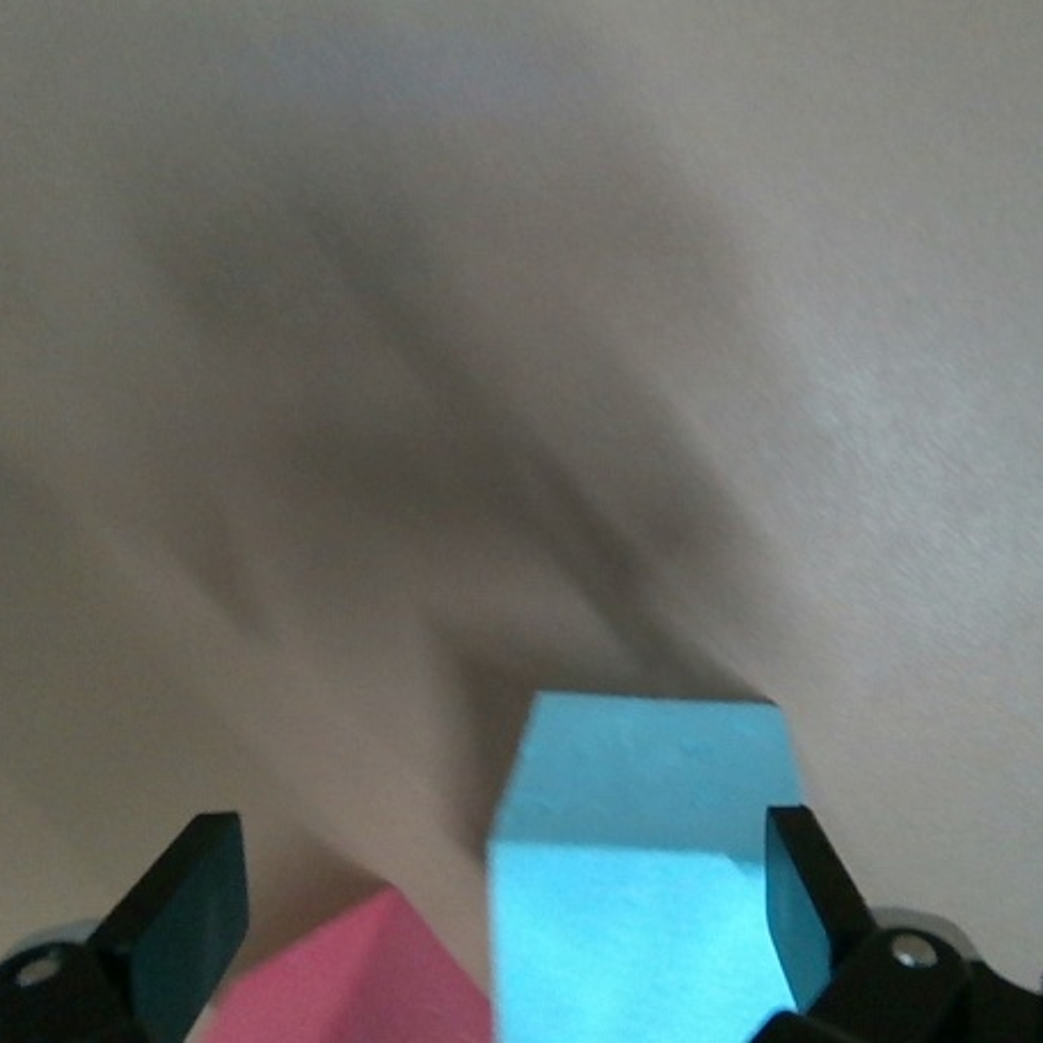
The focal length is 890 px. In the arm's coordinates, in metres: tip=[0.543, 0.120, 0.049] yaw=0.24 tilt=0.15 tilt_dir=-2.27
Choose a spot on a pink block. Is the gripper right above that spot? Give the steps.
Pink block: pixel (369, 980)
Spot straight below the gripper: (507, 819)
Offset right in the image ~ -0.039 m
Offset up in the image ~ -0.061 m
Image right, in the arm's axes = (cos(yaw), sin(yaw)) = (cos(0.24), sin(0.24)) = (0.971, 0.238)
Image up, in the arm's axes = (-sin(yaw), cos(yaw)) = (-0.238, 0.971)
Move = offset right * image right + offset up * image up = -0.039 * (0.971, 0.238) + (-0.061) * (-0.238, 0.971) = (-0.023, -0.069) m
Target = tip + move = (0.543, 0.120) + (-0.023, -0.069) = (0.520, 0.051) m
Length of the move = sqrt((-0.023)**2 + (-0.069)**2) = 0.073 m
Lined up (within 0.02 m)? 0.073 >= 0.02, so no
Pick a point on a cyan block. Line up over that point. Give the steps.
Cyan block: pixel (630, 922)
Spot straight below the gripper: (507, 819)
Offset right in the image ~ 0.023 m
Offset up in the image ~ -0.014 m
Image right, in the arm's axes = (cos(yaw), sin(yaw)) = (cos(0.24), sin(0.24)) = (0.971, 0.238)
Image up, in the arm's axes = (-sin(yaw), cos(yaw)) = (-0.238, 0.971)
Move = offset right * image right + offset up * image up = 0.023 * (0.971, 0.238) + (-0.014) * (-0.238, 0.971) = (0.026, -0.008) m
Target = tip + move = (0.543, 0.120) + (0.026, -0.008) = (0.569, 0.112) m
Length of the move = sqrt(0.026**2 + (-0.008)**2) = 0.027 m
Lined up before the move (within 0.02 m)? 0.027 >= 0.02, so no
